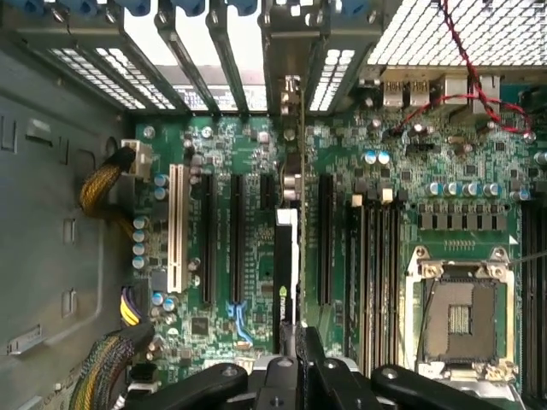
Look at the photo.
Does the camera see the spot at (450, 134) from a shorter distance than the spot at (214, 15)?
No.
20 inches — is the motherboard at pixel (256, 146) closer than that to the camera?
Yes.
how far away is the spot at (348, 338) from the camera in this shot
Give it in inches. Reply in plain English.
The spot at (348, 338) lies at roughly 9.2 inches from the camera.
